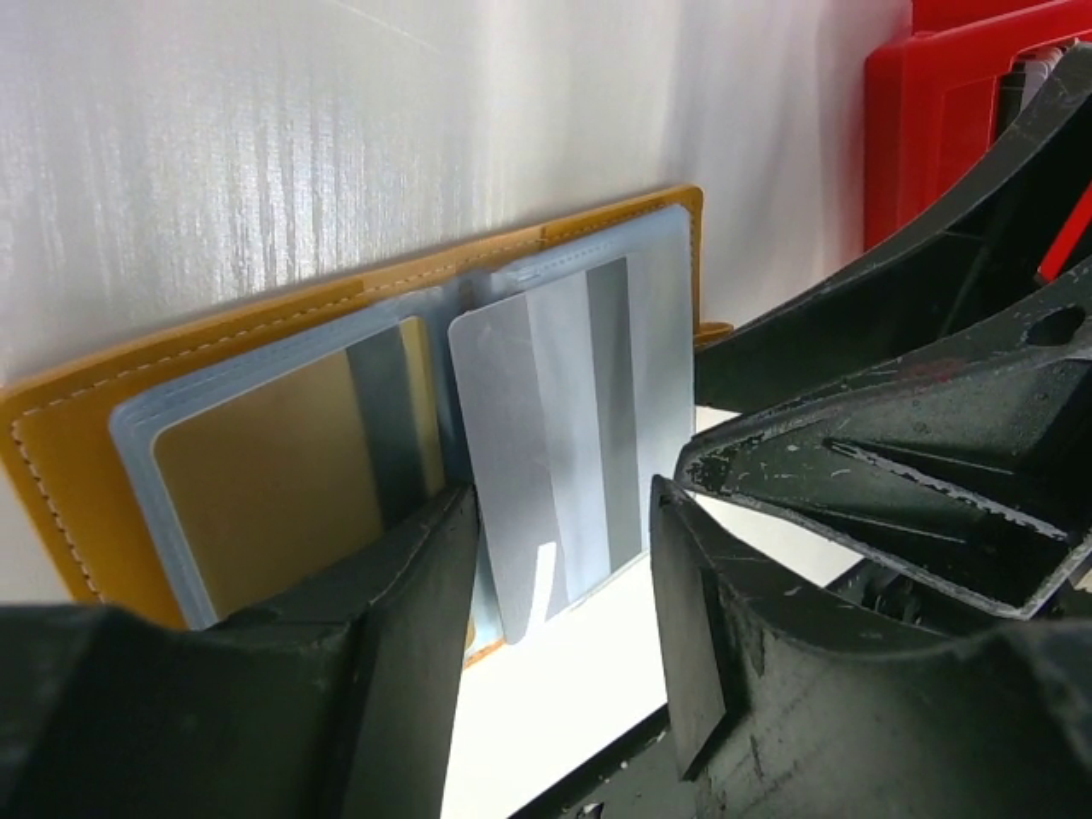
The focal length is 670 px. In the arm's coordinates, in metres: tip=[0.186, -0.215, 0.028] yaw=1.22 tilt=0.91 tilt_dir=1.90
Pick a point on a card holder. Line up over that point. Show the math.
Card holder: at (58, 453)
Going straight down, the gripper lands at: (532, 484)
Error right in the picture ≈ -0.084 m
Error up in the picture ≈ 0.031 m
Picture right, in the arm's axes = (cos(yaw), sin(yaw)) = (cos(1.22), sin(1.22)) = (0.344, 0.939)
Picture up, in the arm's axes = (-sin(yaw), cos(yaw)) = (-0.939, 0.344)
Move = error right × picture right + error up × picture up = -0.084 × (0.344, 0.939) + 0.031 × (-0.939, 0.344) = (-0.058, -0.068) m
Target = tip + move = (0.186, -0.215) + (-0.058, -0.068) = (0.128, -0.283) m
Length of the move = √((-0.058)² + (-0.068)²) = 0.089 m
Lined up already (within 0.02 m)? 0.089 ≥ 0.02, so no
